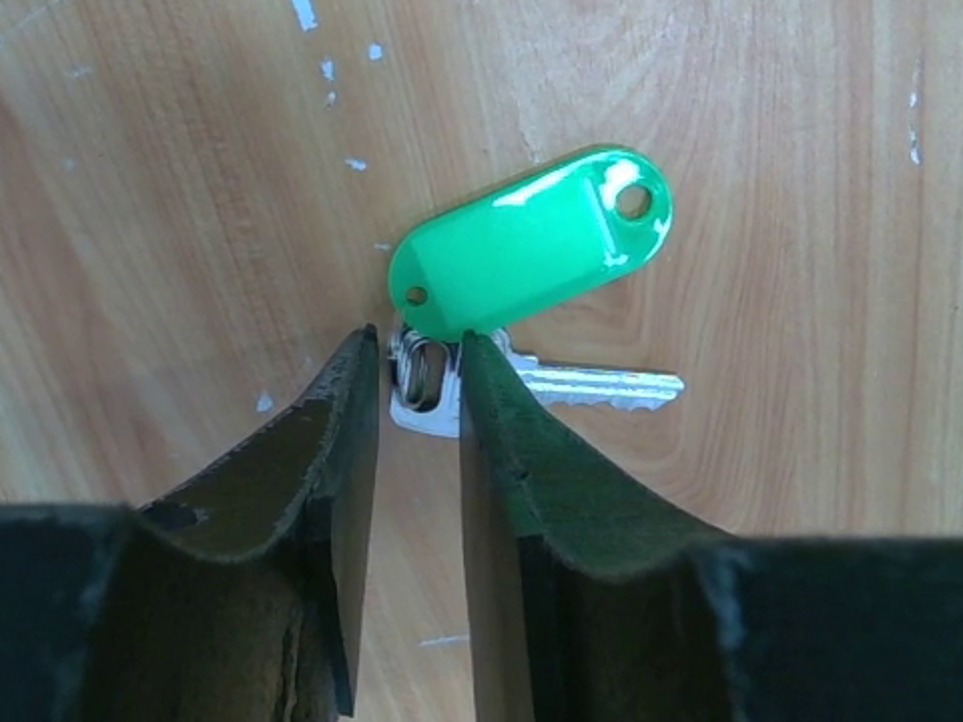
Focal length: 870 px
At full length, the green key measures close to 49 mm.
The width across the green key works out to 22 mm.
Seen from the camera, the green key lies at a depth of 142 mm.
